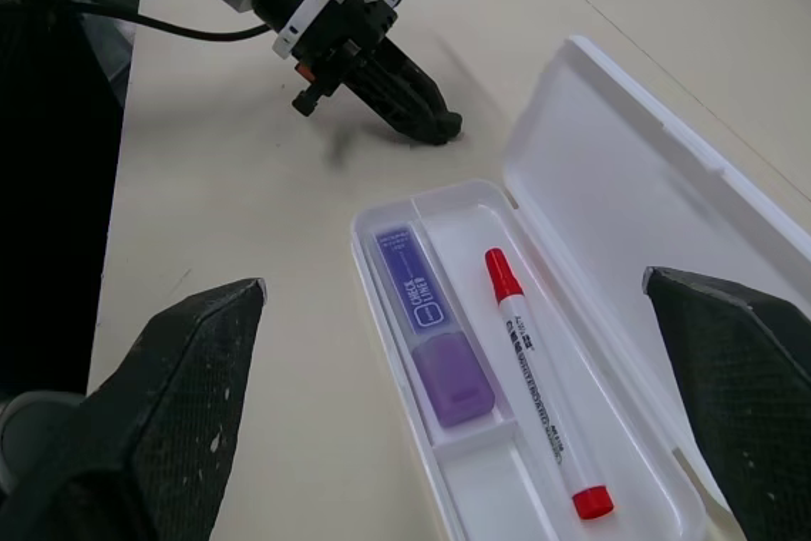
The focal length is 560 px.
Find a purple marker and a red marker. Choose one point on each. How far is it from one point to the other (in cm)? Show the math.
Purple marker: at (456, 382), depth ≈ 23.7 cm
Red marker: at (569, 446), depth ≈ 22.0 cm
Gap across the image ≈ 4.8 cm
Depth gap = 23.7 - 22.0 = 1.7 cm
Total distance = sqrt(gap across the image^2 + depth gap^2) = sqrt(4.8^2 + 1.7^2) = 5.1 cm
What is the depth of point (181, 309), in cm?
8.1
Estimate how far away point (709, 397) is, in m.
0.083
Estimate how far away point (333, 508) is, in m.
0.218
